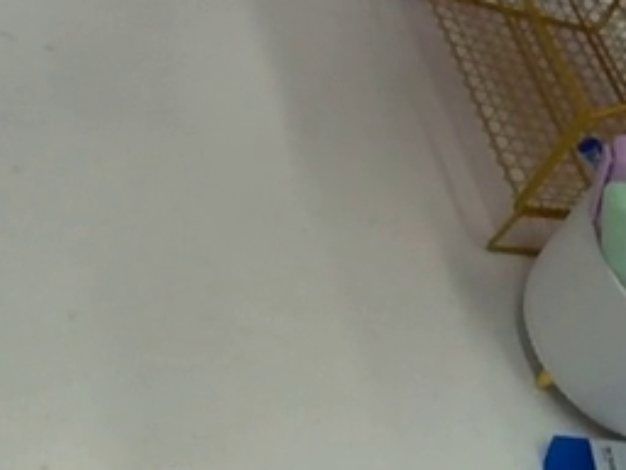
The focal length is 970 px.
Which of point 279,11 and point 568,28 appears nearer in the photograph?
point 279,11

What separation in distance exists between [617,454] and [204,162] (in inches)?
10.68

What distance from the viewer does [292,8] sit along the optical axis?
0.66 m

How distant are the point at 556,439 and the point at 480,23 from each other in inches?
14.52

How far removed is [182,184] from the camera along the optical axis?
52.4cm

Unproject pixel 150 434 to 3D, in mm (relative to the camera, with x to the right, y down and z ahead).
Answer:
(-68, 86, 422)

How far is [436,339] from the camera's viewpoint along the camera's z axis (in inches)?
20.31

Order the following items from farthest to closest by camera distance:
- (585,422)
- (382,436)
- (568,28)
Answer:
(568,28), (585,422), (382,436)

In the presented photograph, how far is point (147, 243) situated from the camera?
1.609 ft

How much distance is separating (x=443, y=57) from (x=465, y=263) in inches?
7.57

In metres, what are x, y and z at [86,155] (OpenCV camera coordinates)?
(-0.110, -0.038, 0.515)

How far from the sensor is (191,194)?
52.2cm

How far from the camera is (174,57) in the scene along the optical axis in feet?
1.93

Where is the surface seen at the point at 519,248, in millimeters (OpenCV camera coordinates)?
(127, 8, 587)

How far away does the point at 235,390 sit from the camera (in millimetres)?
451

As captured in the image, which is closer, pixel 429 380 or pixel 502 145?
pixel 429 380

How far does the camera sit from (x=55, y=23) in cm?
57.0

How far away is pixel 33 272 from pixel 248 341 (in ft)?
0.33

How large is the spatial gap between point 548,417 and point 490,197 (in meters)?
0.16

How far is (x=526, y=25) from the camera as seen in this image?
76.2 cm

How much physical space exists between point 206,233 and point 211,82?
0.12 m

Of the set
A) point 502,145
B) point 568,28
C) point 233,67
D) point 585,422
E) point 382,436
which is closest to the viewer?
point 382,436
